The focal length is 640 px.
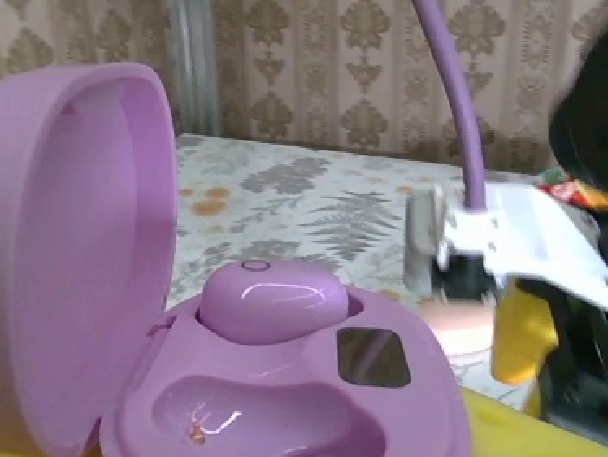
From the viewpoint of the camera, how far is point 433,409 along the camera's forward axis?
68 mm

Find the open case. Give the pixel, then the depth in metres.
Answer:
(291, 448), 0.069 metres

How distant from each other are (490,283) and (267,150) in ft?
2.126

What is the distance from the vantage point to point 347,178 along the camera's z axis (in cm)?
76.0

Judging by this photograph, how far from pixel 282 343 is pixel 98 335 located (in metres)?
0.024

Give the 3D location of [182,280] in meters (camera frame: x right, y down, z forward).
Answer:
(-0.107, 0.046, 0.560)

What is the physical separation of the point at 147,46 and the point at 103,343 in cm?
82.8

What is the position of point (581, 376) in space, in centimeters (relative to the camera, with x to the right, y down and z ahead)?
(9.8, 5.2, 23.1)

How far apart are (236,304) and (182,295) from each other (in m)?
0.463

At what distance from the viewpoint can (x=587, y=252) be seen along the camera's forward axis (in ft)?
0.808

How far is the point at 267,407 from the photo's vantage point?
0.236 feet

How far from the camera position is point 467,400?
0.081 m

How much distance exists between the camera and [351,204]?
2.273ft

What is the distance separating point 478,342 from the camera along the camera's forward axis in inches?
17.93

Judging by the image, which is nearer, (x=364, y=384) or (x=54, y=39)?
(x=364, y=384)

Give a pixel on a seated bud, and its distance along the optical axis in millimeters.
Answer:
[267, 295], 87 millimeters

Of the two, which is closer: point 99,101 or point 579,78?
point 99,101

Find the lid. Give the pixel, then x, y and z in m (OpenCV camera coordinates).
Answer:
(49,262), at (-0.029, 0.004, 0.072)

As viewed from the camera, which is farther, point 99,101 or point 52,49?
point 52,49

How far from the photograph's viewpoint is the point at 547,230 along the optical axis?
24.8 cm
